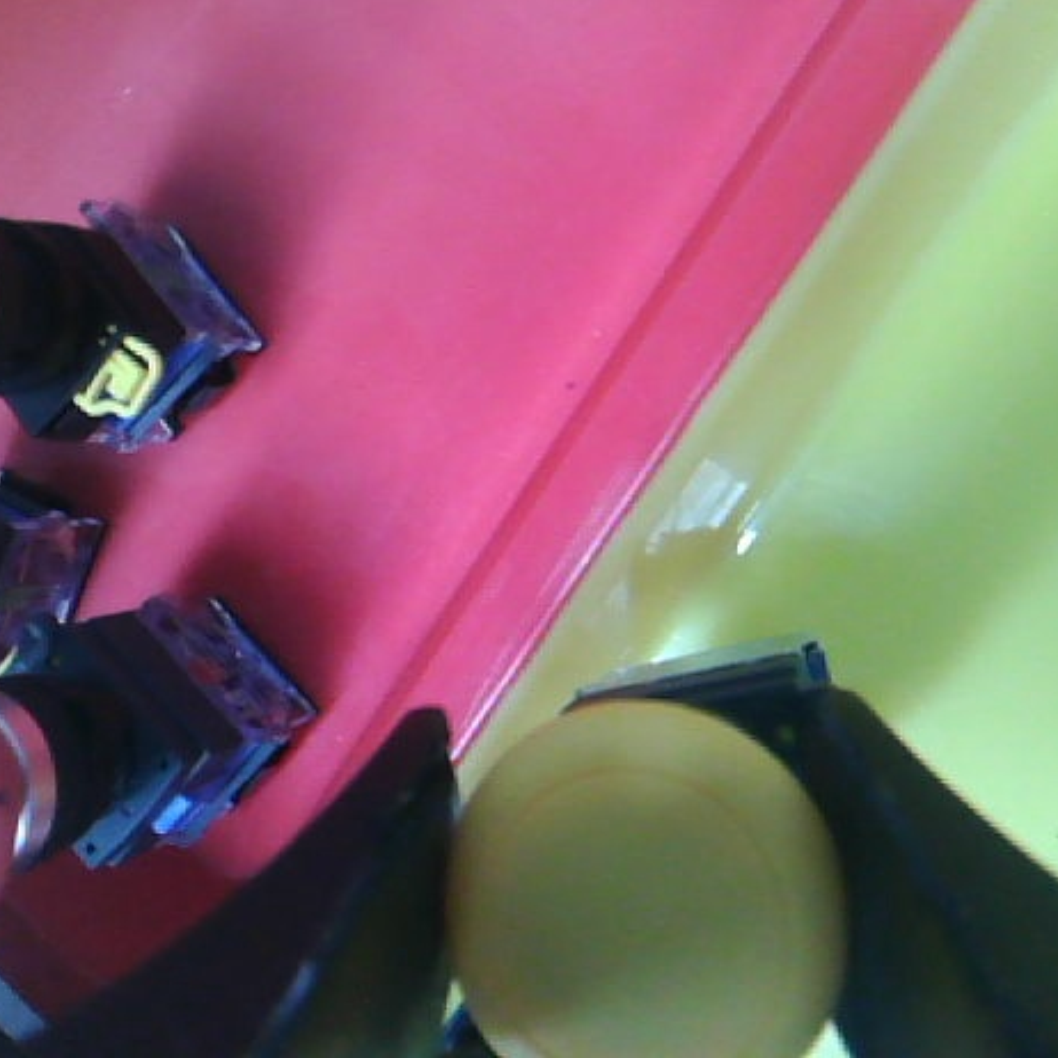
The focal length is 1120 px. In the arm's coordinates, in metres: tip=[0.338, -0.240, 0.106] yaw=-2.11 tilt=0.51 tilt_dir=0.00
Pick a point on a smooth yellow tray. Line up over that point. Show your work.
Smooth yellow tray: pixel (1027, 452)
Where the gripper would land: (650, 791)
Offset right in the picture ≈ 0.043 m
Offset up in the picture ≈ 0.042 m
Picture right, in the arm's axes = (cos(yaw), sin(yaw)) = (cos(-2.11), sin(-2.11)) = (-0.513, -0.858)
Picture up, in the arm's axes = (-sin(yaw), cos(yaw)) = (0.858, -0.513)
Move = offset right × picture right + offset up × picture up = 0.043 × (-0.513, -0.858) + 0.042 × (0.858, -0.513) = (0.014, -0.058) m
Target = tip + move = (0.338, -0.240) + (0.014, -0.058) = (0.352, -0.298) m
Distance to move = √(0.014² + (-0.058)²) = 0.060 m
Lined up already (within 0.02 m)? 0.060 ≥ 0.02, so no
